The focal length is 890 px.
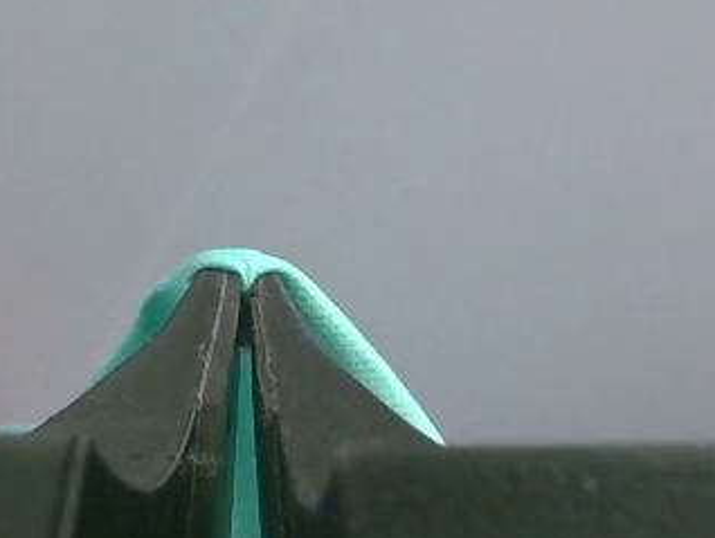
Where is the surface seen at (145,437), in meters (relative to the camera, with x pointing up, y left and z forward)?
(-0.015, 0.019, 0.078)

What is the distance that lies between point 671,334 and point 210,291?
74.7cm

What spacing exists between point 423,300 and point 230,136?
0.22 m

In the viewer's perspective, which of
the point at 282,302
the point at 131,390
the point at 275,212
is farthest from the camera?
the point at 275,212

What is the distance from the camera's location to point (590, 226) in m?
0.75

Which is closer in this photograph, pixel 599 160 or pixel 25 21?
pixel 25 21

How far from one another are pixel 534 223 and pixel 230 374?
0.66 m

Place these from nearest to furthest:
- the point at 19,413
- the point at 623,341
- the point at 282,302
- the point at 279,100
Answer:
the point at 282,302, the point at 279,100, the point at 19,413, the point at 623,341

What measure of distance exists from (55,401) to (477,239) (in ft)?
1.27

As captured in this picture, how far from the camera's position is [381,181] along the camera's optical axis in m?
0.71

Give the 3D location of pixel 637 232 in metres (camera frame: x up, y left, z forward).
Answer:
(0.031, -0.229, 0.762)

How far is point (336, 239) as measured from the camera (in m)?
0.73

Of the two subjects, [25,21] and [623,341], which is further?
[623,341]

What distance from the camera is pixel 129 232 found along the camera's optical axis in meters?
0.70

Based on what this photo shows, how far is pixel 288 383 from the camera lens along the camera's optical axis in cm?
9.5

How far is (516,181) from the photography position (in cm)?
72.4

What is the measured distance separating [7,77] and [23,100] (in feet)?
0.07

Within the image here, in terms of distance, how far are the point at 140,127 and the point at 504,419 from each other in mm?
421

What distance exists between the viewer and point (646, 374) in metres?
0.83

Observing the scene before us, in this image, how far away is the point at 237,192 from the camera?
2.283 ft

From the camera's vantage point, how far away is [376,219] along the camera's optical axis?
72.4 centimetres

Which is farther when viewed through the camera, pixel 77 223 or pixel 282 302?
pixel 77 223

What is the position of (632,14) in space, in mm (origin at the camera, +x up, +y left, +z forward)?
(190, -204, 669)
